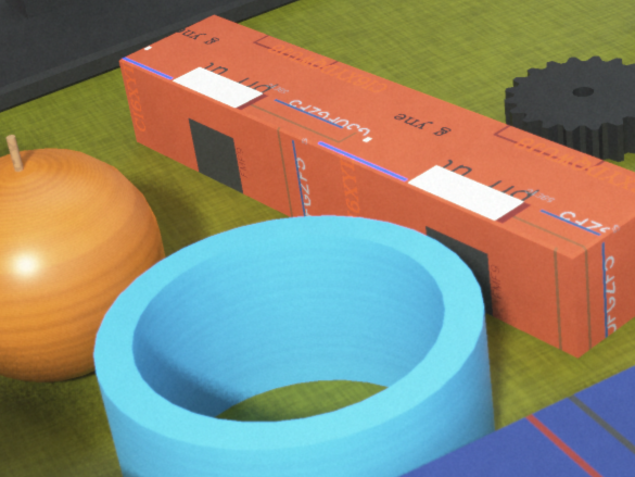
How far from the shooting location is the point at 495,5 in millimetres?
623

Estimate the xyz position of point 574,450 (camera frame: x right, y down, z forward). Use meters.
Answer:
(0.056, 0.046, 0.338)

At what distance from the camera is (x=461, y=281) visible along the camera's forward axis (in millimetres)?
379

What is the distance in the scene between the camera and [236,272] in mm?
409

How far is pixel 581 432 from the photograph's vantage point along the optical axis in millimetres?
342

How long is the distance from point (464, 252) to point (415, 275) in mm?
52

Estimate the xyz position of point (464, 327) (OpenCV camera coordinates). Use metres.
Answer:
(0.034, 0.021, 0.363)

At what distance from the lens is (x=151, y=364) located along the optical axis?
393 mm

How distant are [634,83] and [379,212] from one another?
0.378ft

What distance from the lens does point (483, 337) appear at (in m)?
0.365

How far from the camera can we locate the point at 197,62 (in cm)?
53.5

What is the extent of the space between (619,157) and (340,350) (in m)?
0.137

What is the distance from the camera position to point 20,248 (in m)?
0.409

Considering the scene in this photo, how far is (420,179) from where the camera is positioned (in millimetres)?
449

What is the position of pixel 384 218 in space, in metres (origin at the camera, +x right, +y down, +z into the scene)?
(0.020, -0.006, 0.465)
